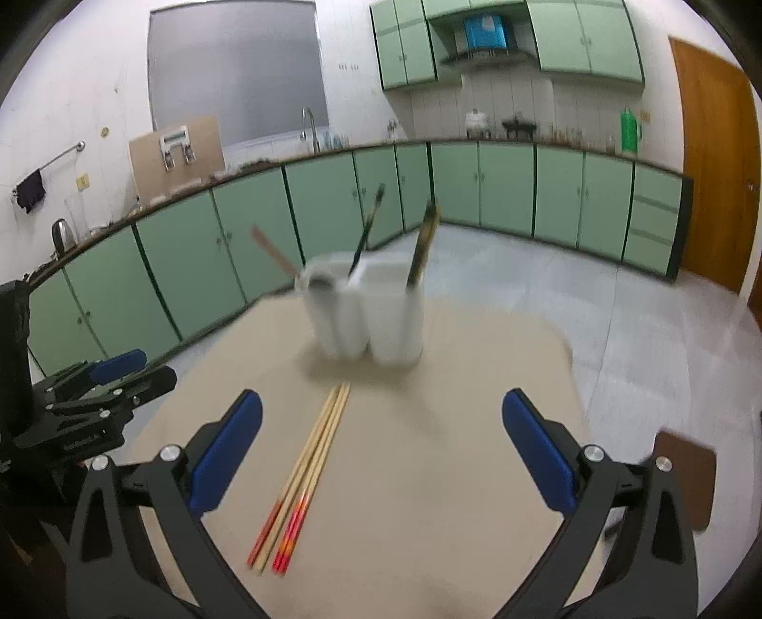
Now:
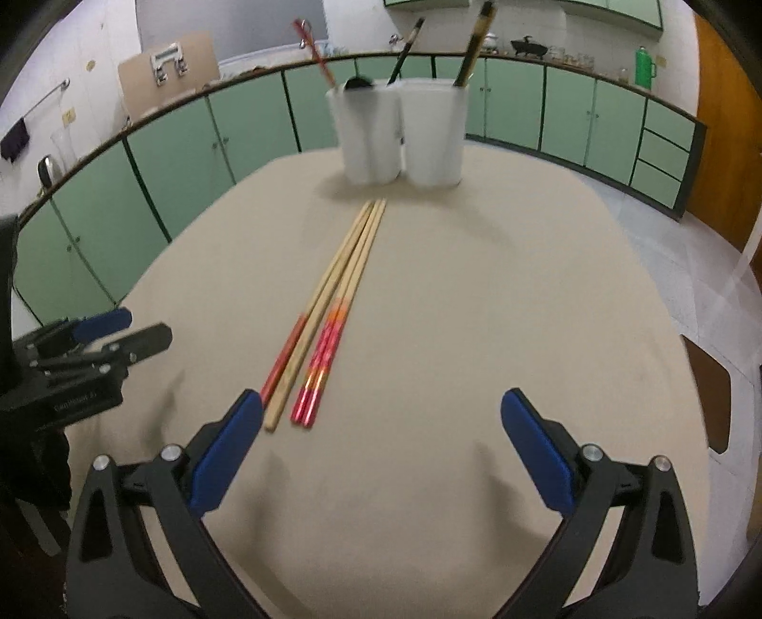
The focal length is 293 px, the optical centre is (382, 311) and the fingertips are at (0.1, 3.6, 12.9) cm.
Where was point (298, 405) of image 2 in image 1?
[275, 563]
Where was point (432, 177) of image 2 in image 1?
[393, 358]
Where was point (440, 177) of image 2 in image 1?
[400, 358]
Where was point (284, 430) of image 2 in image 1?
[266, 576]
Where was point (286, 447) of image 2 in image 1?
[268, 586]
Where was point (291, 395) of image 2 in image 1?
[270, 556]
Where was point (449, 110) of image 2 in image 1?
[403, 310]
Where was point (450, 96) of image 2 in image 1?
[403, 299]
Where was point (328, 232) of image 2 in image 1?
[302, 417]
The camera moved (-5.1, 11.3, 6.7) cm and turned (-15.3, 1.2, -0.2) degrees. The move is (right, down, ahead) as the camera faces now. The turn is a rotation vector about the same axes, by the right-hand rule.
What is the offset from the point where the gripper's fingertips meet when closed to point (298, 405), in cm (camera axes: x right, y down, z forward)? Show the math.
Match in image 1: (275, 563)
Lens distortion: too large to triangulate
Depth by eye ≈ 14.8 cm
Right of the camera ≈ -4.5 cm
Down from the camera ≈ 5.1 cm
Offset = (right, down, depth) − fingertips = (-4.5, 5.1, 14.8) − (0.1, 3.6, 12.9) = (-4.6, 1.5, 1.9) cm
Between the fingers? no
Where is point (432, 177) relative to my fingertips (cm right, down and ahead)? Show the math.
Match in image 1: (393, 358)
Lens distortion: too large to triangulate
Depth by eye ≈ 30.4 cm
Right of the camera ≈ 5.6 cm
Down from the camera ≈ -15.2 cm
Offset = (right, down, depth) − fingertips = (5.6, -15.2, 30.4) − (0.1, 3.6, 12.9) = (5.5, -18.8, 17.5) cm
Between the fingers? no
